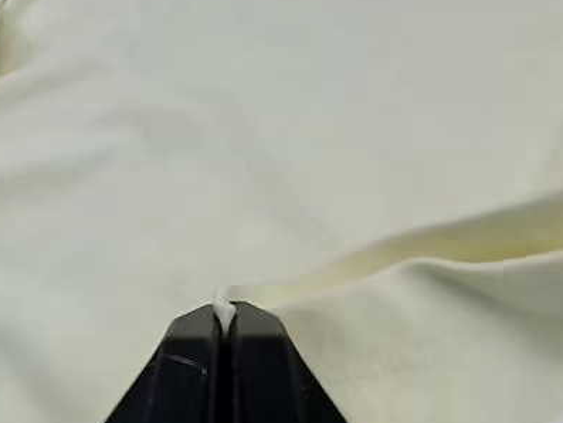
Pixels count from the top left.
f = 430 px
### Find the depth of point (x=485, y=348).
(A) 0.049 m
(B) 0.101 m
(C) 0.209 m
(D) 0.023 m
B

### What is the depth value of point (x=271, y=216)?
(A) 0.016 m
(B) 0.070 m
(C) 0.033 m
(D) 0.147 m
D

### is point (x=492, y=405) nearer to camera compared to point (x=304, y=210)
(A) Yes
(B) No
A

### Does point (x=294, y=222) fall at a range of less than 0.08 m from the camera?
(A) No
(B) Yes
A

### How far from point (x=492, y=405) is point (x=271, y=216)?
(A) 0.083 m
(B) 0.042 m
A

